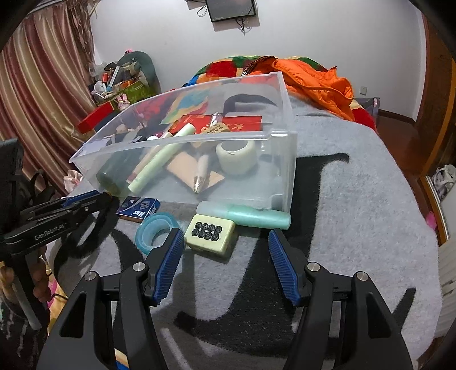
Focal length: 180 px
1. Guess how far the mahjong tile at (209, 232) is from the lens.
12.0 cm
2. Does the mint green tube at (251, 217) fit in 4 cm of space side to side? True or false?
true
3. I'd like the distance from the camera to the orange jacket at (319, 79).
39.4 cm
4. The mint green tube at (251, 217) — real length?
7.1 cm
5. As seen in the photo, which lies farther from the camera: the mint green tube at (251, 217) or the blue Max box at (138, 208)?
the blue Max box
